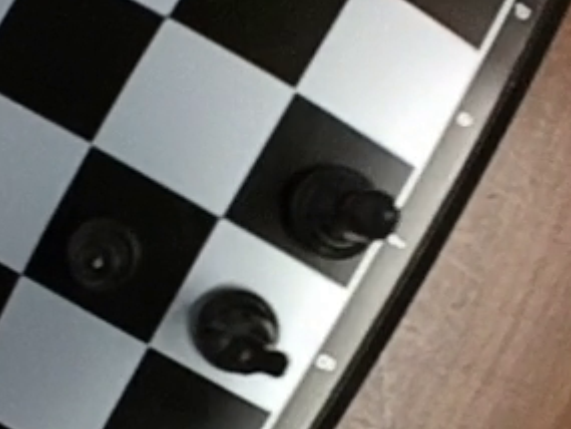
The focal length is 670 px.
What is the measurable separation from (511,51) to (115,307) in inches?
4.25

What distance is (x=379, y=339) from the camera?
14.9cm

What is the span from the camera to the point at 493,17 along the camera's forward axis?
0.494ft

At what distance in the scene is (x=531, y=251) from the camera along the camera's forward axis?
171 millimetres

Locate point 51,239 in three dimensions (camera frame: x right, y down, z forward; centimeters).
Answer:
(-4.9, 0.5, 13.6)

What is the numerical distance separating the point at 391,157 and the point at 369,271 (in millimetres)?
25

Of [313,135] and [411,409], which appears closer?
[313,135]

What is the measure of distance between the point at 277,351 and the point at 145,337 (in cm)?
3.4

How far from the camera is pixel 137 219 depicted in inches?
5.48

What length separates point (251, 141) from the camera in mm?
142

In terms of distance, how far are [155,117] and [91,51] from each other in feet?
0.066

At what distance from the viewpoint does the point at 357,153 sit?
14.6cm

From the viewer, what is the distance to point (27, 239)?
0.136 metres

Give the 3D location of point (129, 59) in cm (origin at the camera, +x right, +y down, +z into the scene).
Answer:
(-3.2, -3.3, 13.8)

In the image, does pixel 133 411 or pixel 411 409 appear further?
pixel 411 409

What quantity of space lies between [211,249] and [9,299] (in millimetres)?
45

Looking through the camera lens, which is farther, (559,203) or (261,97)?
(559,203)

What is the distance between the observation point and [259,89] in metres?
0.142

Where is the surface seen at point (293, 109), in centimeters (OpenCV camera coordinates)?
(0.2, -2.2, 14.4)

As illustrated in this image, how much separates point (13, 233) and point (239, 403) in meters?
0.062

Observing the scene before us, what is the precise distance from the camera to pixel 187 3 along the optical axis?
0.140m
